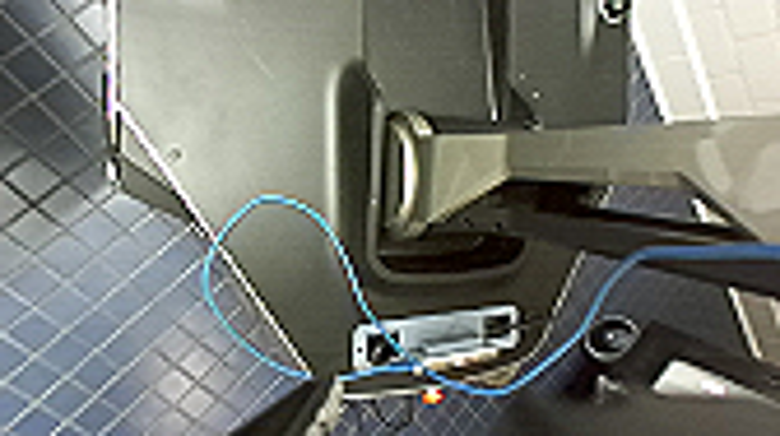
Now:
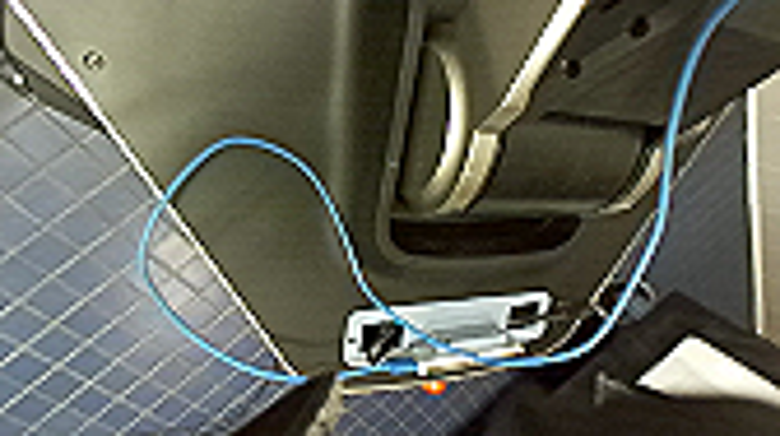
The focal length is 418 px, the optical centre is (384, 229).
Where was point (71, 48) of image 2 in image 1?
[162, 148]
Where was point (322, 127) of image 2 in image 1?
[323, 185]
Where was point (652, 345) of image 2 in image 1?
[643, 372]
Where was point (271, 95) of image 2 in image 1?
[287, 166]
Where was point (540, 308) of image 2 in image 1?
[512, 319]
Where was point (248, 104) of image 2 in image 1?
[272, 173]
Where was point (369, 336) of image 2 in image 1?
[371, 344]
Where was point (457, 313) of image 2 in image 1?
[441, 325]
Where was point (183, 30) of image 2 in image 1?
[230, 130]
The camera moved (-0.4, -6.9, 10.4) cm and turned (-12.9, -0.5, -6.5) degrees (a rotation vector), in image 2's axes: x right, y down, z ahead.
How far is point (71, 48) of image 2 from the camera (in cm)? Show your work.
Match in image 1: (162, 148)
Lens distortion: small
Corrected for the turn = (162, 148) rotated by (12.9, 0.5, 6.5) degrees = (166, 18)
Parallax in x = 166 - 71 = 95 px
Pixels from centre = 166 - 384 = -218 px
Depth = (focal length * move right - pixels from centre * move ahead) / parallax = (418 * (-0.4) - (-218) * 10.4) / 95 = (-167.2 - (-2267.2)) / 95 = 2100 / 95 = 22.1 cm
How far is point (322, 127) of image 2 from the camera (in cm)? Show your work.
Match in image 1: (323, 185)
Lens distortion: small
Corrected for the turn = (323, 185) rotated by (12.9, 0.5, 6.5) degrees = (335, 79)
Parallax in y = 79 - 127 = -48 px
Pixels from centre = 79 - 229 = -150 px
Depth = (focal length * move down - pixels from centre * move ahead) / parallax = (418 * (-6.9) - (-150) * 10.4) / (-48) = (-2884.2 - (-1560)) / (-48) = -1324.2 / (-48) = 27.6 cm
